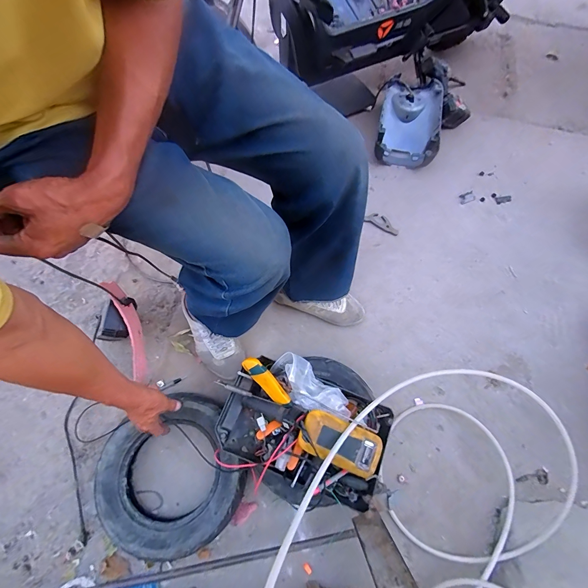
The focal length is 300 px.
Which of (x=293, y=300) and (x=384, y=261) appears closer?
(x=293, y=300)

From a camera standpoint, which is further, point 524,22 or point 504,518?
point 524,22

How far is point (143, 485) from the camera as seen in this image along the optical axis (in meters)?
0.706

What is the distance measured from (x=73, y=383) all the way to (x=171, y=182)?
0.949 ft

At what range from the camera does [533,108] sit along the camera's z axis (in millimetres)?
1110

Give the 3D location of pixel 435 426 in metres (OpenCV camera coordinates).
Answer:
(0.368, 0.345, 0.783)

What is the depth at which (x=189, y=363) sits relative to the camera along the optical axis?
0.809m

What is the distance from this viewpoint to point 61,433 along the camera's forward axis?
0.747m

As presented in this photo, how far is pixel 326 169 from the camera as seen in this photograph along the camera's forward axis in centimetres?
43.1

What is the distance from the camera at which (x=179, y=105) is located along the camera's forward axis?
1.369 ft

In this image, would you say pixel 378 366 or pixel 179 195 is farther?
pixel 378 366

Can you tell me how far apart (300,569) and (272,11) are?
1468mm

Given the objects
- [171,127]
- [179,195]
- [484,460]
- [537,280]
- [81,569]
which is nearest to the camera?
[179,195]

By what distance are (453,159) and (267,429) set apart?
1053mm

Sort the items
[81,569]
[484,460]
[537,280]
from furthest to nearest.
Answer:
[537,280], [484,460], [81,569]

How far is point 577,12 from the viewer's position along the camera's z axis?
121.8 cm

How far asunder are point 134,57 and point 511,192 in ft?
3.758

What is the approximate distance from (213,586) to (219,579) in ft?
0.050

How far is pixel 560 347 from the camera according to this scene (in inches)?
33.64

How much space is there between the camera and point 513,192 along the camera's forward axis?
102.2 cm

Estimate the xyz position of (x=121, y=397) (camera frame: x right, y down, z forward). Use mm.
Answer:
(-292, 175, 508)

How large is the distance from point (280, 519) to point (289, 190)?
0.722 meters

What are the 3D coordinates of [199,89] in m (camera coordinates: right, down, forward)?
(-0.128, -0.279, 0.409)
